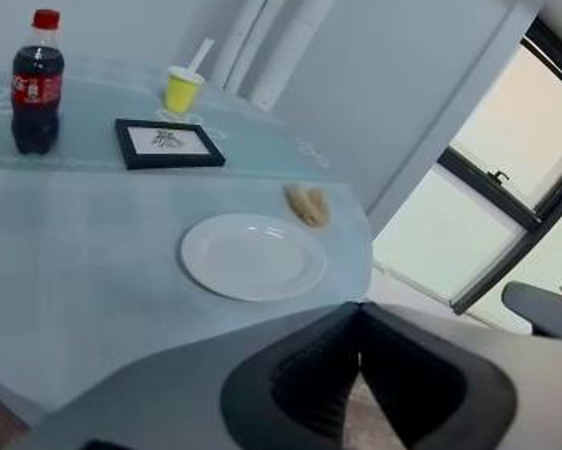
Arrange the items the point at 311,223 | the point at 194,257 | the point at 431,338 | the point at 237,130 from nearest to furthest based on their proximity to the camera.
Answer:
the point at 431,338 < the point at 194,257 < the point at 311,223 < the point at 237,130

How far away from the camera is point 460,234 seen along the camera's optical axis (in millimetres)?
1171

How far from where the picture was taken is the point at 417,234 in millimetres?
1265

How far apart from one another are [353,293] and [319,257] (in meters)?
0.069

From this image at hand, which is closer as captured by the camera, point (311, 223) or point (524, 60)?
point (311, 223)

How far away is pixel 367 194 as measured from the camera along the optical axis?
0.978 metres

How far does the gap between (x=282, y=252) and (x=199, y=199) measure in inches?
5.21

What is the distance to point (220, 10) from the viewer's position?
748 millimetres

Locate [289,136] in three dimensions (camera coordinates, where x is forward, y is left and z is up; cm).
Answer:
(66.0, -1.6, 24.7)

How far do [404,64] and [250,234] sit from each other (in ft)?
2.696

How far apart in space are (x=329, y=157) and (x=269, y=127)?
378 millimetres

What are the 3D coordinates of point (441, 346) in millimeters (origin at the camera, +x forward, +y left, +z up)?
(59, -45, -38)

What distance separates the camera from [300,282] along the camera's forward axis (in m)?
0.288

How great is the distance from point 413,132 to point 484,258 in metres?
1.065

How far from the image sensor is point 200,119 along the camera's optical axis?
0.497m

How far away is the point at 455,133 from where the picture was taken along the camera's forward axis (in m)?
0.716

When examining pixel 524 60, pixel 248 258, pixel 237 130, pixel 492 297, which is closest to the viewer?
pixel 248 258

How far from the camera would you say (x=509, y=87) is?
723 mm

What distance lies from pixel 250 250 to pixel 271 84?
23.85 inches

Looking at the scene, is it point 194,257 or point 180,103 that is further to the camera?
point 180,103

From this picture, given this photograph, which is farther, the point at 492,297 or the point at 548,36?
the point at 492,297

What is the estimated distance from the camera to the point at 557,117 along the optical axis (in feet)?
2.179

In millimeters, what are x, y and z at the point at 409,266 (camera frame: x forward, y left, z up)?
(1400, -798, -289)
